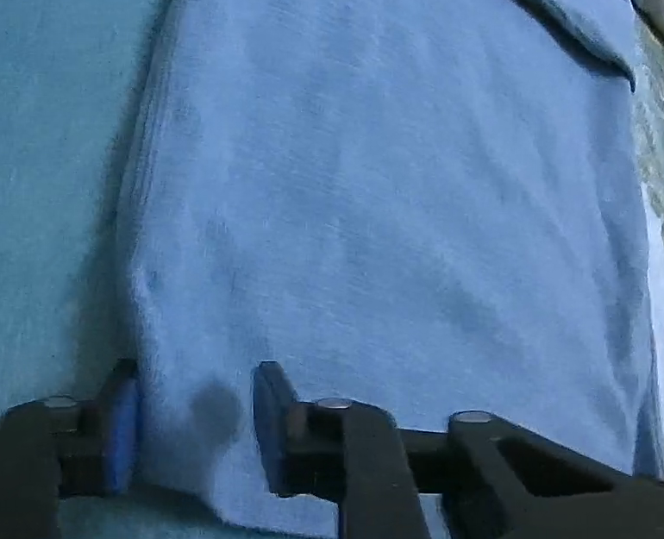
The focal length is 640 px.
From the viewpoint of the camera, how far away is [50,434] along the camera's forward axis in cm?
8.7

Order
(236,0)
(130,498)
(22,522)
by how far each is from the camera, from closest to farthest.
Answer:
(22,522), (130,498), (236,0)

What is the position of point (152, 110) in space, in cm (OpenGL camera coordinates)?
(-5.3, 4.7, -18.1)

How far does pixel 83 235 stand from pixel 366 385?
0.336 ft

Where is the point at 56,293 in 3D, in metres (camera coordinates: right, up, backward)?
(-0.070, -0.007, -0.153)

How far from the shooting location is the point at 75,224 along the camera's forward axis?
0.527ft

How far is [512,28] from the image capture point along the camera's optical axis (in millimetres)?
344

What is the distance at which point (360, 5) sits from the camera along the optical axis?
0.259 meters

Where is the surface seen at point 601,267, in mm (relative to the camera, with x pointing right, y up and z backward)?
(152, -1, -339)

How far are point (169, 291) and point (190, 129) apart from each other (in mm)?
52

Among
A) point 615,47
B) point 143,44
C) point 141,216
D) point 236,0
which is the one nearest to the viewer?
point 141,216

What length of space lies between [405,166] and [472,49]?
0.101 meters

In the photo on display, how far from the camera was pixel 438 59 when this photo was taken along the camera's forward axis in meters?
0.284

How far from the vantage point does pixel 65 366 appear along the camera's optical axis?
15.0 cm

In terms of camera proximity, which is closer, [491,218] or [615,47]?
[491,218]

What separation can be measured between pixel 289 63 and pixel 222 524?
15.7cm

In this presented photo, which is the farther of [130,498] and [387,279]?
[387,279]

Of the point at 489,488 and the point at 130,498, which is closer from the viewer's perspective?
the point at 489,488

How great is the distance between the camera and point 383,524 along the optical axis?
72 millimetres

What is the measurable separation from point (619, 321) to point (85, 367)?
0.934 ft

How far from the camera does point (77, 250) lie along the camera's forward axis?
0.159m

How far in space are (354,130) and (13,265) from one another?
0.444ft

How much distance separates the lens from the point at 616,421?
0.311 metres
